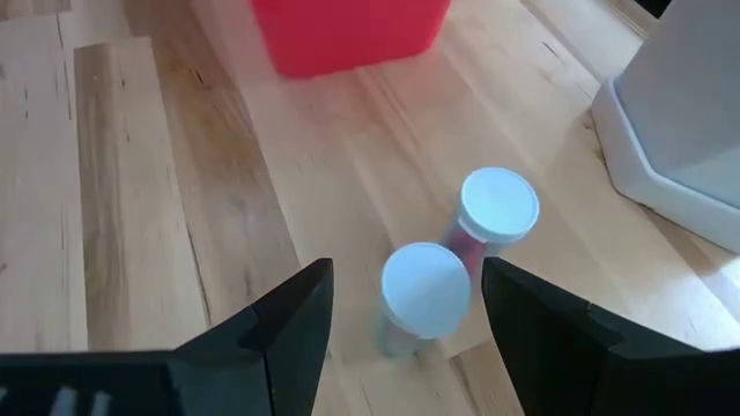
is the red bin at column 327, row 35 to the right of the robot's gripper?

no

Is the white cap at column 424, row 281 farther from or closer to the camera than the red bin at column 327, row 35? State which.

closer

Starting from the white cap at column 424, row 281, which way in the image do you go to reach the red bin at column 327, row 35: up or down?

up

